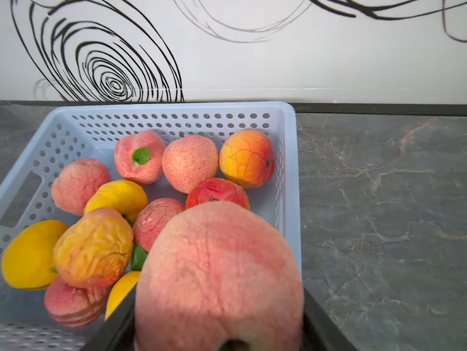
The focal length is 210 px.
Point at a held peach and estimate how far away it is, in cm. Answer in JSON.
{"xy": [218, 275], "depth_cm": 6.4}
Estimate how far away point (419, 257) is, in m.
0.210
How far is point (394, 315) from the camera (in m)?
0.193
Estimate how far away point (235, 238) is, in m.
0.070
